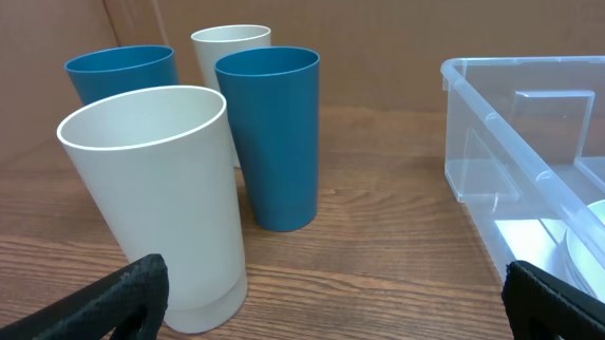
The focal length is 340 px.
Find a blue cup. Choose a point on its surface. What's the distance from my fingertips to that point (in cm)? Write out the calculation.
Where the fingertips would meet: at (336, 272), depth ≈ 9.5 cm
Blue cup: at (268, 75), depth ≈ 25.5 cm
Forward = object depth − fingertip depth = 25.5 − 9.5 = 16.0 cm
Right of the fingertips ≈ -5.2 cm
Down from the fingertips ≈ -9.0 cm
Distance = √(forward² + right² + down²) = √(16.0² + (-5.2)² + (-9.0)²) = 19.1 cm
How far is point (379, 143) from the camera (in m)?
0.504
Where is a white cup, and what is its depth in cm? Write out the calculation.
Position in the image: (155, 124)
Opposite edges: (127, 93), (244, 298)
Apparent size = √((244 − 127)² + (298 − 93)²) = 236 px
Actual size ≈ 17.5 cm
Depth = focal length × actual size / apparent size = 340 × 17.5 / 236 = 25.2 cm
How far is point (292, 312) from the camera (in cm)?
26.9
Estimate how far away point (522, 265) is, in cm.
8.8
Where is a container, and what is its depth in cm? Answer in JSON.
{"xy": [562, 132], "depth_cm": 41.3}
